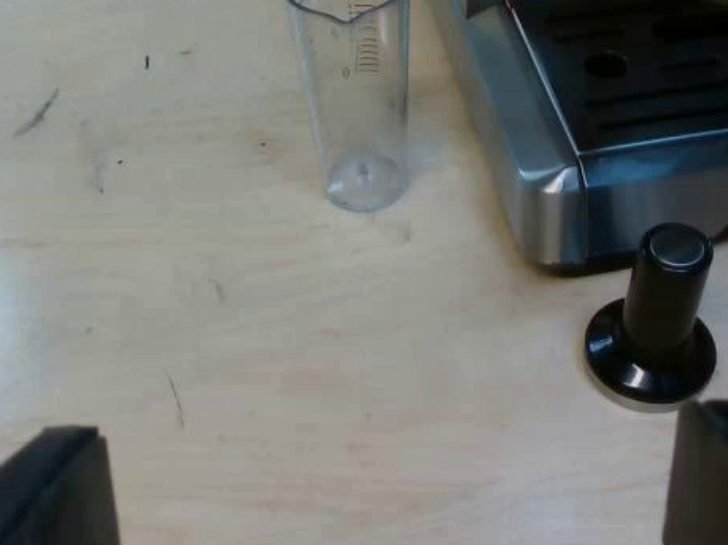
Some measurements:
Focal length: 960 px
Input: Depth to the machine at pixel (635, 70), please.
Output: It's 42.3cm away.
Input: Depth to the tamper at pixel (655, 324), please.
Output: It's 35.6cm away.
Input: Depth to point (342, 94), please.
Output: It's 39.8cm away.
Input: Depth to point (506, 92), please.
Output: It's 42.6cm away.
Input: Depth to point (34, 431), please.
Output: It's 38.6cm away.
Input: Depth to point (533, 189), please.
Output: It's 39.1cm away.
